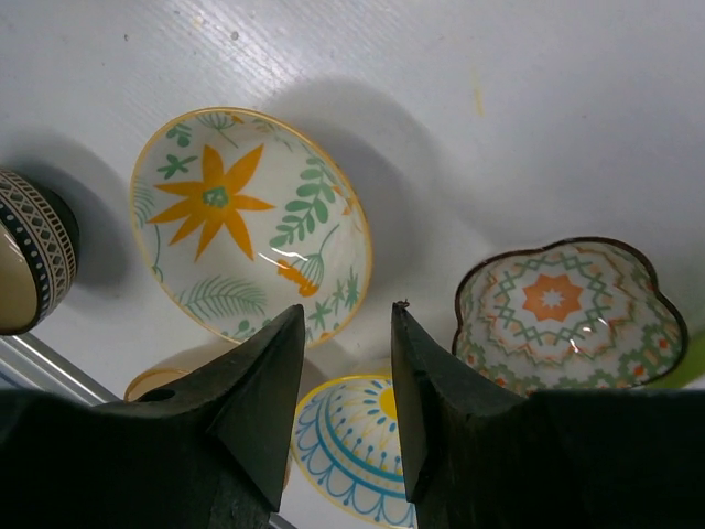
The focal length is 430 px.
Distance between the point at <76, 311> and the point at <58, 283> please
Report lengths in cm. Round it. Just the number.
9
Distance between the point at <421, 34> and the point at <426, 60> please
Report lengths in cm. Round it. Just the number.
1
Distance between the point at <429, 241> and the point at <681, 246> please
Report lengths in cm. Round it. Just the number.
12
